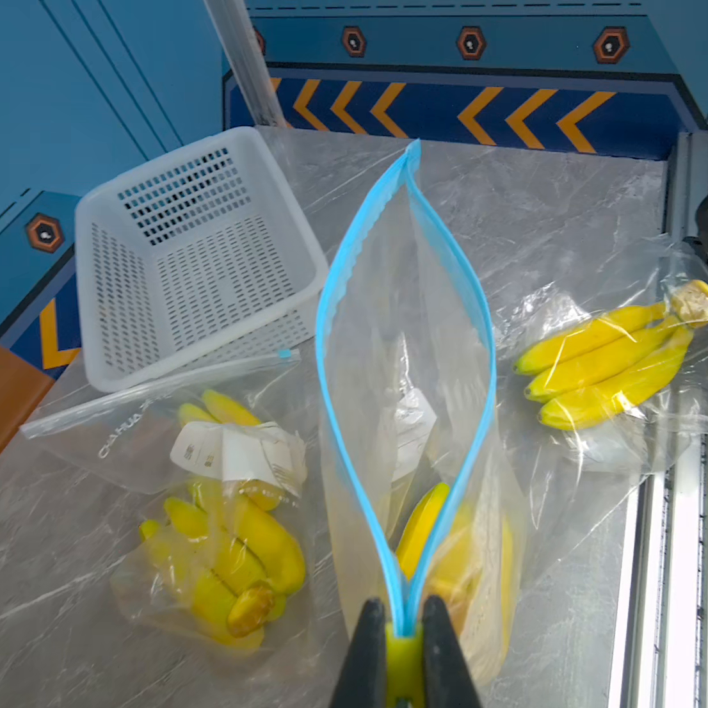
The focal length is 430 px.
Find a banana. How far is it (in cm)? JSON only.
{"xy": [592, 404], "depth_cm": 42.2}
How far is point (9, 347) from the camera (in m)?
0.544
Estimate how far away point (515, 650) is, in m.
0.360
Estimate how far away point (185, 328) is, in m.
0.580
